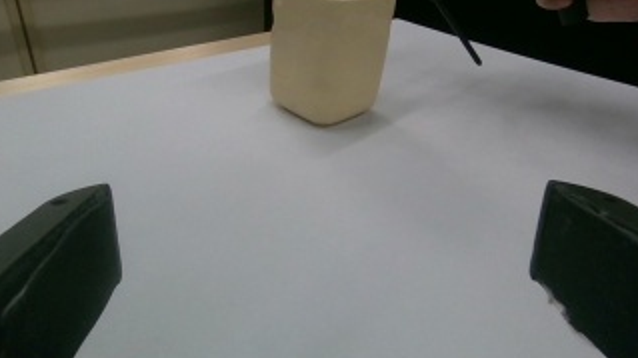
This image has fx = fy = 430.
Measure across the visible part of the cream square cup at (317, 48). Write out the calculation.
Physical size ≈ 9.7 cm
Opposite edges: (270, 44), (384, 55)
Apparent size = √((384 − 270)² + (55 − 44)²) = 115 px
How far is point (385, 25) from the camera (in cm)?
35.4
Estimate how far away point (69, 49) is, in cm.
142.1
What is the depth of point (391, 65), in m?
0.528
